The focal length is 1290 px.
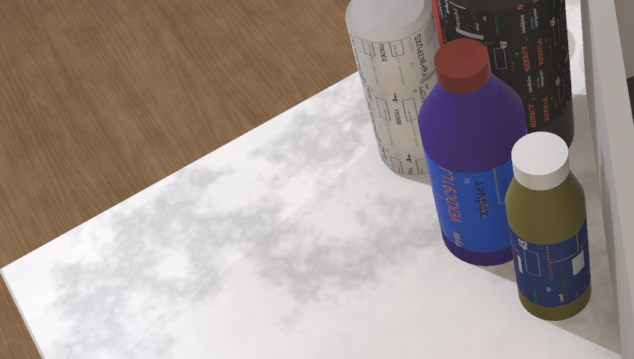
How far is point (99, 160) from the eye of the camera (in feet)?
6.62

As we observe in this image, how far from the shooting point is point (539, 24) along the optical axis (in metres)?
0.75

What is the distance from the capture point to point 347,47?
6.770 ft

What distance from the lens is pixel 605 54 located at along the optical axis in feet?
2.19

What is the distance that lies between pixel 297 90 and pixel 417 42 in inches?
49.66

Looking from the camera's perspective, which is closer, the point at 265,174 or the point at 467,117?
the point at 467,117

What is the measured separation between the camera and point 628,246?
591 millimetres

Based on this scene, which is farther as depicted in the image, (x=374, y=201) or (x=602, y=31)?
(x=374, y=201)

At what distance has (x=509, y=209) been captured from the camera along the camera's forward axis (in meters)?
0.71

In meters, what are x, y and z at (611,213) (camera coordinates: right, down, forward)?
(0.155, 0.018, 0.678)

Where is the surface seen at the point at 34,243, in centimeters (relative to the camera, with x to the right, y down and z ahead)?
(-42.3, 9.6, 193.6)

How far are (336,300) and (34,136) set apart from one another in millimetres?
1358

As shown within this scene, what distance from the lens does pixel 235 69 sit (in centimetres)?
208.3

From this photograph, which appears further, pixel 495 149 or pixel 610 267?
pixel 610 267

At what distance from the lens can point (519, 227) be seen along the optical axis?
71.2 cm

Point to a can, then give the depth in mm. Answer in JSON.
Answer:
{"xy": [395, 73], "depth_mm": 783}

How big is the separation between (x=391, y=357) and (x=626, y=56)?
252 mm

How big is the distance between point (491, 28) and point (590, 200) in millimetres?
147
